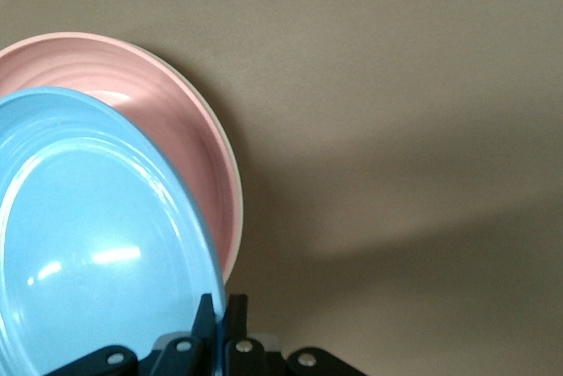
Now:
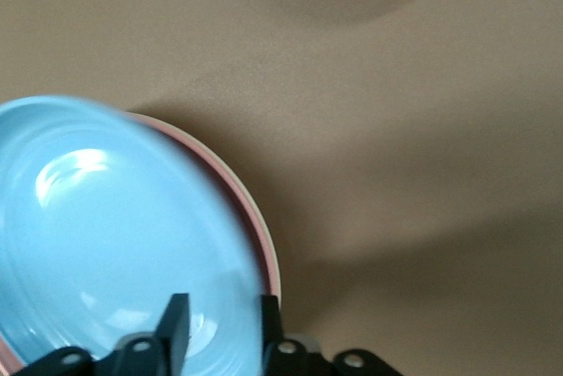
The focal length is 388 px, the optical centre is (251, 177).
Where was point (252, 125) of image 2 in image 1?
[220, 56]
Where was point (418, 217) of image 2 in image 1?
[372, 144]
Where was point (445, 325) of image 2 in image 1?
[393, 246]
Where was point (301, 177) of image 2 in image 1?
[265, 106]
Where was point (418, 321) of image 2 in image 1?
[369, 242]
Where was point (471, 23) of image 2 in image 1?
out of view
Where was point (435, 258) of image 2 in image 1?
[386, 183]
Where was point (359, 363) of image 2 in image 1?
on the gripper
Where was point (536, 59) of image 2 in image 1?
out of view
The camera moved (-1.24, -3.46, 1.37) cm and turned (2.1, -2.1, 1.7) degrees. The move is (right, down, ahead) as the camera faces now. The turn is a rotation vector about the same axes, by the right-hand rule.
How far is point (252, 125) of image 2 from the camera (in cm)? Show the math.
Match in image 1: (220, 56)
Lens distortion: small
Corrected for the turn = (220, 56) rotated by (-2.1, 2.1, -1.7) degrees = (231, 72)
Parallax in y = 72 - 125 = -53 px
Pixels from centre = 72 - 177 = -105 px
Depth = (focal length * move down - pixels from centre * move ahead) / parallax = (388 * (-3.46) - (-105) * 1.37) / (-53) = (-1342.48 - (-143.85)) / (-53) = -1198.63 / (-53) = 22.6 cm
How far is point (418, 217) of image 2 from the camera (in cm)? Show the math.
Match in image 1: (372, 144)
Lens distortion: small
Corrected for the turn = (372, 144) rotated by (-2.1, 2.1, -1.7) degrees = (387, 154)
Parallax in y = 154 - 217 = -63 px
Pixels from centre = 154 - 177 = -23 px
Depth = (focal length * move down - pixels from centre * move ahead) / parallax = (388 * (-3.46) - (-23) * 1.37) / (-63) = (-1342.48 - (-31.51)) / (-63) = -1310.97 / (-63) = 20.8 cm
